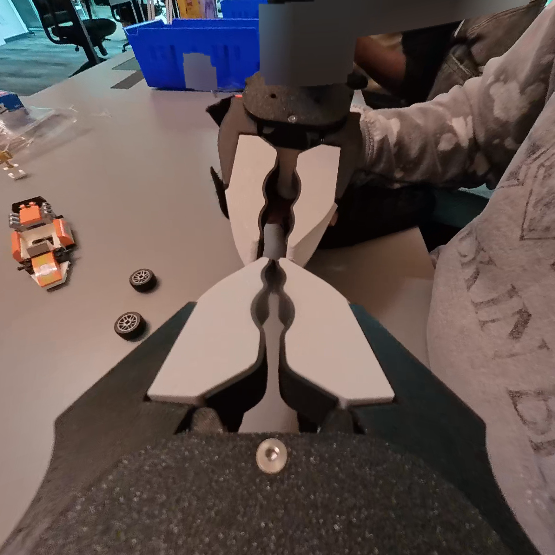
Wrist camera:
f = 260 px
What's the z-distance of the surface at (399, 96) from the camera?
29 inches.

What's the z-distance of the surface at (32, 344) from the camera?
8 inches.

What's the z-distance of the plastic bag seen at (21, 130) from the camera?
16 inches.

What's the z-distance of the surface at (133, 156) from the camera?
15 inches.

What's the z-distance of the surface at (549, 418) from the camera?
5 inches.

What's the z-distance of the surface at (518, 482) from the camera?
5 inches.

